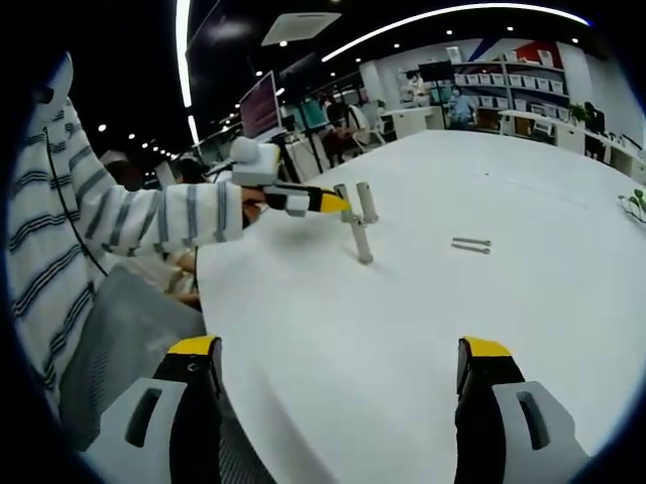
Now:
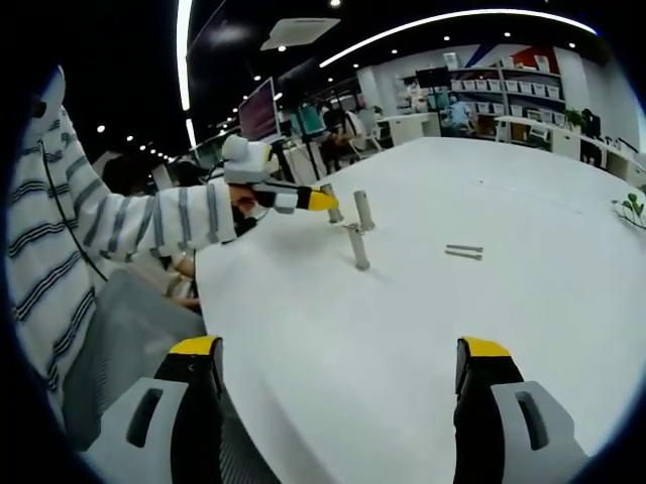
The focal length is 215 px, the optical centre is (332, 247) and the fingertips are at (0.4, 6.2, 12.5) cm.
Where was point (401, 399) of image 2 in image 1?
[401, 397]
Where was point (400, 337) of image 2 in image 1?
[402, 333]
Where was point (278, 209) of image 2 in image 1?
[289, 211]
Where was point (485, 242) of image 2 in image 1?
[492, 235]
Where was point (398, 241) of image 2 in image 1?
[402, 234]
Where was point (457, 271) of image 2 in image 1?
[462, 265]
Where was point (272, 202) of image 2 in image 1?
[283, 204]
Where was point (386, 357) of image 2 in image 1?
[387, 353]
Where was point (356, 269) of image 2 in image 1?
[359, 263]
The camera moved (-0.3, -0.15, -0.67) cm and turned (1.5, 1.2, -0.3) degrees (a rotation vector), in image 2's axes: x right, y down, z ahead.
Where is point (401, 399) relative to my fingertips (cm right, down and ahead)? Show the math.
In image 1: (401, 397)
Lens distortion: too large to triangulate
Depth by eye ≈ 13.4 cm
Right of the camera ≈ 5.5 cm
Down from the camera ≈ 12.3 cm
From the fingertips = (right, down, depth) − fingertips = (5.5, 12.3, 13.4) − (0.4, 6.2, 12.5) = (5.1, 6.1, 0.9) cm
Would the fingertips close on that exact spot? no
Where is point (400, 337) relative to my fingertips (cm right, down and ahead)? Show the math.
In image 1: (402, 333)
Lens distortion: small
Corrected for the turn = (402, 333) rotated by (-1.5, -1.2, 0.3) degrees = (397, 339)
Shift in x = 397 − 400 = -3 px, too small to triangulate
Depth by eye ≈ 18.4 cm
Right of the camera ≈ 6.4 cm
Down from the camera ≈ 8.6 cm
From the fingertips = (right, down, depth) − fingertips = (6.4, 8.6, 18.4) − (0.4, 6.2, 12.5) = (6.0, 2.4, 5.9) cm
Would the fingertips close on that exact spot? no
